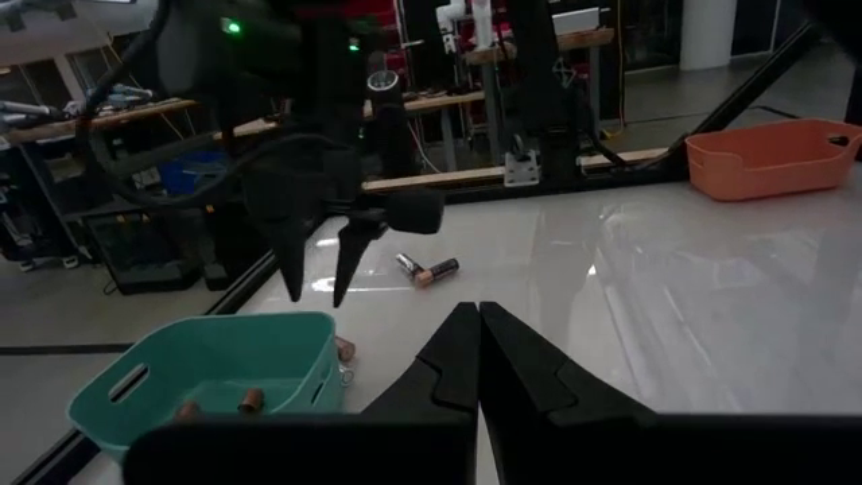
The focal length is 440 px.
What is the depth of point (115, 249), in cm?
257.1
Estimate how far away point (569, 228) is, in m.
0.517
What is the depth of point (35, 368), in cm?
203.3
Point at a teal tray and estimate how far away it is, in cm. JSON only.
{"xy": [216, 377], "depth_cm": 35.0}
